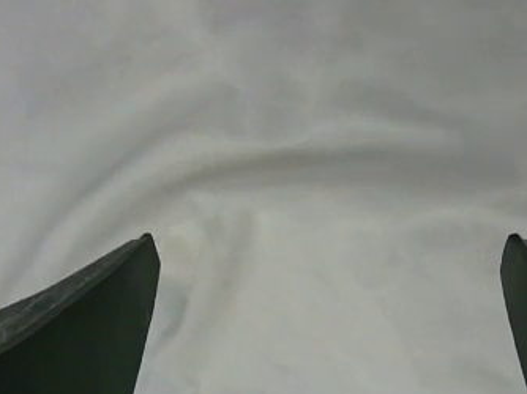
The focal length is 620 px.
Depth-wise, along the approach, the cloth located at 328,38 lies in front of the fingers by 9 centimetres.
